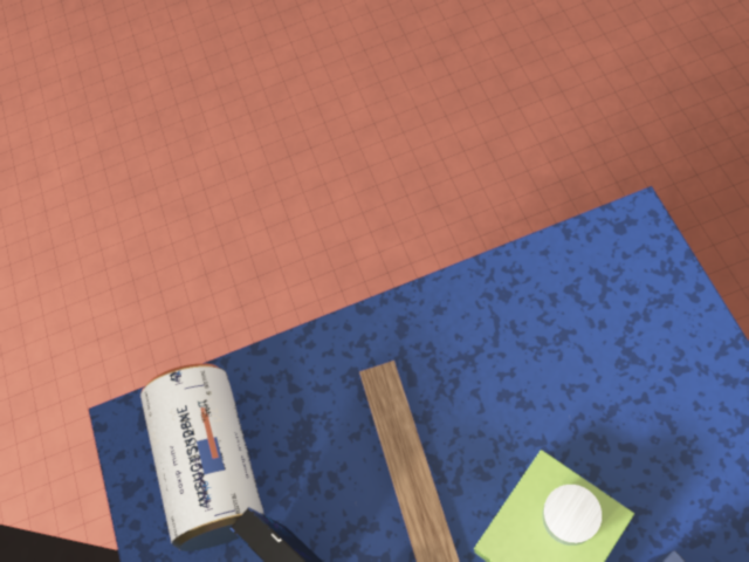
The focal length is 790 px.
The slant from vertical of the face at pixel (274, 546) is 90°.
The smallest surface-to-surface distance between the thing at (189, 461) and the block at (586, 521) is 15 cm.
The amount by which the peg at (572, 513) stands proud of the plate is 2 cm.
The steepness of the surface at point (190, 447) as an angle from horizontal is 4°.
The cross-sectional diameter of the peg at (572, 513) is 4 cm.
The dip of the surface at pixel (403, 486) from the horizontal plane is 0°.
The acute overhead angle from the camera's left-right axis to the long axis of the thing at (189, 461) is 71°.
